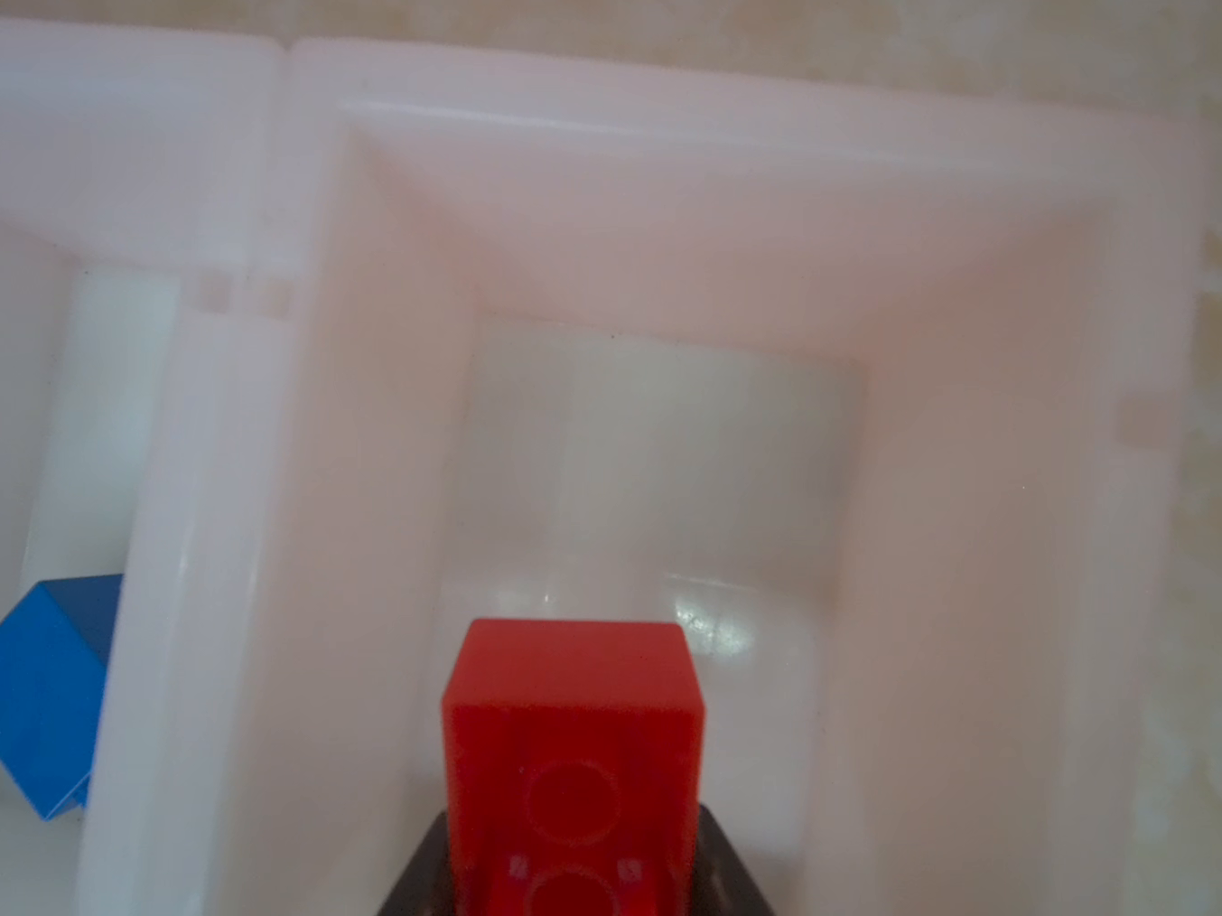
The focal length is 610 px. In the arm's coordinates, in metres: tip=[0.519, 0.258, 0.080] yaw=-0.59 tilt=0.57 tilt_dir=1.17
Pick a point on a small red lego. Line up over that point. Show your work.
Small red lego: at (574, 708)
Going straight down, the gripper lands at: (561, 840)
Offset right in the picture ≈ 0.005 m
Offset up in the picture ≈ 0.025 m
Picture right, in the arm's axes = (cos(yaw), sin(yaw)) = (cos(-0.59), sin(-0.59)) = (0.831, -0.556)
Picture up, in the arm's axes = (-sin(yaw), cos(yaw)) = (0.556, 0.831)
Move = offset right · picture right + offset up · picture up = 0.005 · (0.831, -0.556) + 0.025 · (0.556, 0.831) = (0.018, 0.018) m
Goal = tip + move = (0.519, 0.258) + (0.018, 0.018) = (0.537, 0.276) m
Length of the move = √(0.018² + 0.018²) = 0.025 m
Lined up before the move (within 0.02 m)? 0.025 ≥ 0.02, so no
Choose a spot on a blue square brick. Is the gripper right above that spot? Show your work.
Blue square brick: at (27, 686)
Going straight down, the gripper lands at: (561, 840)
Offset right in the picture ≈ -0.121 m
Offset up in the picture ≈ 0.015 m
Picture right, in the arm's axes = (cos(yaw), sin(yaw)) = (cos(-0.59), sin(-0.59)) = (0.831, -0.556)
Picture up, in the arm's axes = (-sin(yaw), cos(yaw)) = (0.556, 0.831)
Move = offset right · picture right + offset up · picture up = -0.121 · (0.831, -0.556) + 0.015 · (0.556, 0.831) = (-0.092, 0.080) m
Goal = tip + move = (0.519, 0.258) + (-0.092, 0.080) = (0.427, 0.338) m
Length of the move = √((-0.092)² + 0.080²) = 0.122 m
Lined up (within 0.02 m)? 0.122 ≥ 0.02, so no
